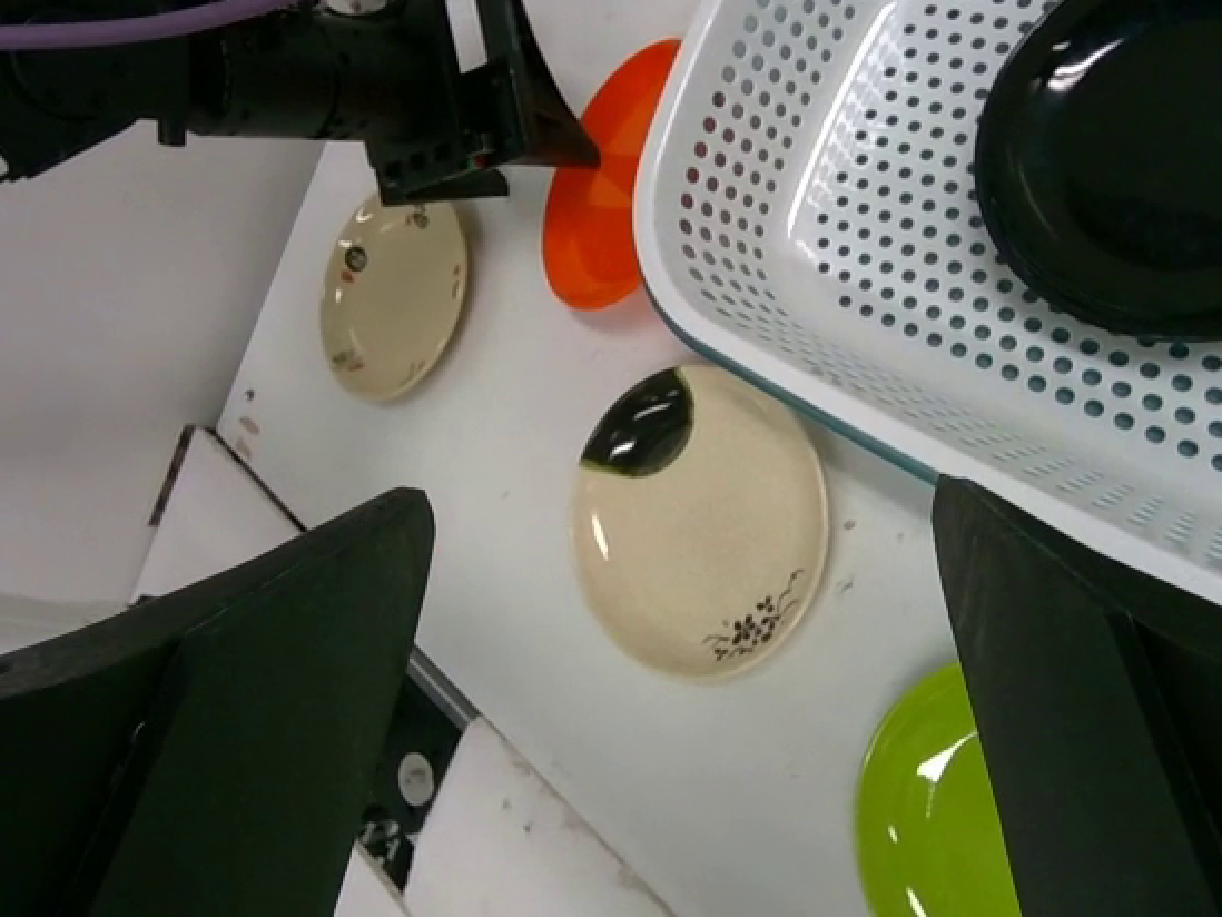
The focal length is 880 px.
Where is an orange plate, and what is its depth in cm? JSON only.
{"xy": [590, 265], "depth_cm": 49.8}
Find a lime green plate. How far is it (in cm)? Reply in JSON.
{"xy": [933, 860], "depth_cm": 34.3}
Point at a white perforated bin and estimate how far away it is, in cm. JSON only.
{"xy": [813, 248], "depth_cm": 41.8}
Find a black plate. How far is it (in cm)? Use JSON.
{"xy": [1200, 139], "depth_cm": 31.3}
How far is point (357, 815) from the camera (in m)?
0.118
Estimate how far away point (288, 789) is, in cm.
9.9
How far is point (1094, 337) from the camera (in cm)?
34.1
